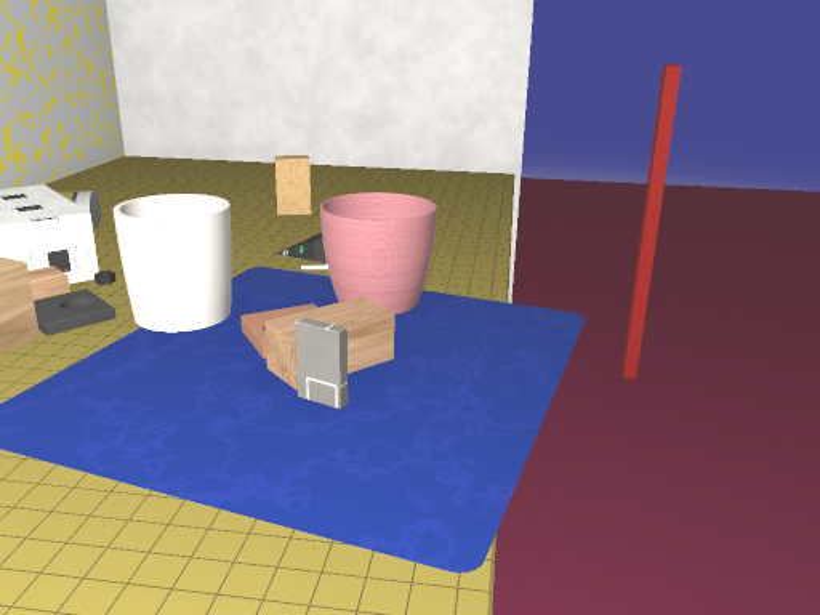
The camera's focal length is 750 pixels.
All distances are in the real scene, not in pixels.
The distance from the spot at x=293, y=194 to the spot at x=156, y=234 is 0.390 meters.
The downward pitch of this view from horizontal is 22°.
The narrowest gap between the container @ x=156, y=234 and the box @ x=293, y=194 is 0.290 meters.
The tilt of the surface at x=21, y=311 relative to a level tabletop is 90°.
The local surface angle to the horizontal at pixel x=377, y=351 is 90°.
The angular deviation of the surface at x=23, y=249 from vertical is 0°.
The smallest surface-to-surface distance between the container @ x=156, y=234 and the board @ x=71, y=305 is 0.014 meters.
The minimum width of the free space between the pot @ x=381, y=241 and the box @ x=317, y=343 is 0.133 meters.
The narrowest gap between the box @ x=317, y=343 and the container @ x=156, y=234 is 0.141 meters.
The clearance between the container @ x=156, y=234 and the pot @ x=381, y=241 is 0.075 meters.
